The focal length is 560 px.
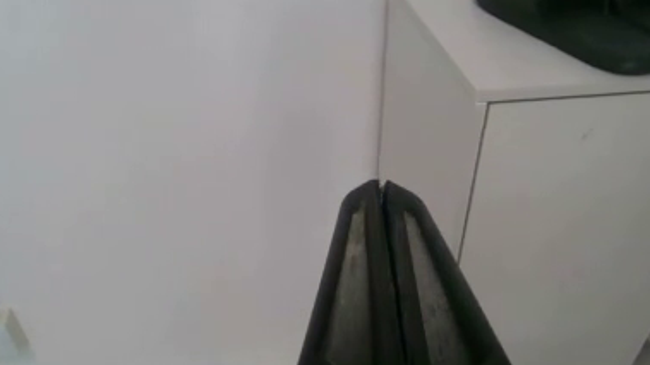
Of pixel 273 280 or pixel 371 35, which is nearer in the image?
pixel 371 35

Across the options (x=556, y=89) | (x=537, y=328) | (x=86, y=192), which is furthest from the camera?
(x=86, y=192)

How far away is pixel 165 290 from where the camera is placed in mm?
867

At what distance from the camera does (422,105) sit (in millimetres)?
554

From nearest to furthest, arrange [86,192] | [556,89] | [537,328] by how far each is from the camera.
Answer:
[556,89]
[537,328]
[86,192]

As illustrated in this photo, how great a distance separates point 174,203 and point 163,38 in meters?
0.231

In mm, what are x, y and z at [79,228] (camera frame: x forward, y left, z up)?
(781, 344, -65)

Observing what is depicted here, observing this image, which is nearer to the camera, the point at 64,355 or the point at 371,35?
the point at 371,35

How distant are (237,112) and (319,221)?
8.43 inches

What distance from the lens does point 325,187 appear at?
0.807m

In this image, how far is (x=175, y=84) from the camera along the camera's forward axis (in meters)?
0.695

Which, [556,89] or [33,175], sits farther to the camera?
[33,175]

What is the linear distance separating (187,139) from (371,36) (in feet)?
0.880

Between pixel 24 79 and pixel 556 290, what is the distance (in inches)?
25.16

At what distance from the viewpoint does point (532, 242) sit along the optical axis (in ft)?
1.672

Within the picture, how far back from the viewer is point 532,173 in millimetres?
459

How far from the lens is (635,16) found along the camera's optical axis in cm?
49.7

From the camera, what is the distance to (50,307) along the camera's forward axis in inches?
33.44

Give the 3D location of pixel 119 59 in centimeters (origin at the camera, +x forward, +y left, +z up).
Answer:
(66.8, 24.1, 14.4)

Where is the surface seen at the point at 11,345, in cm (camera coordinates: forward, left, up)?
(84.5, 48.4, -25.1)

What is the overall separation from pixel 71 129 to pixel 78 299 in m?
0.292

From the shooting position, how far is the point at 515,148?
439 mm

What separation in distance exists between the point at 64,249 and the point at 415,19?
0.580m
